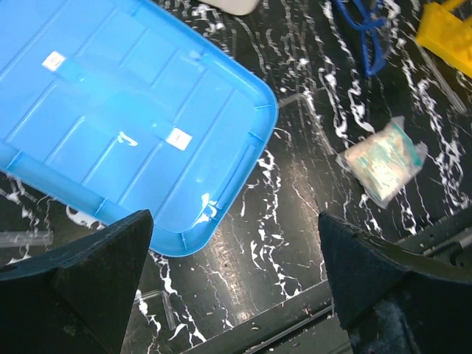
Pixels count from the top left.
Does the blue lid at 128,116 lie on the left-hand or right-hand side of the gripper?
Easy: left.
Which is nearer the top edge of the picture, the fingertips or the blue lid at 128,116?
The blue lid at 128,116 is nearer the top of the picture than the fingertips.
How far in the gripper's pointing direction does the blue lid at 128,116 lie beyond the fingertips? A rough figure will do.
Roughly 18 cm ahead of the tips.
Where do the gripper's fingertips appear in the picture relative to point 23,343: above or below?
The gripper's fingertips appear above point 23,343 in the picture.
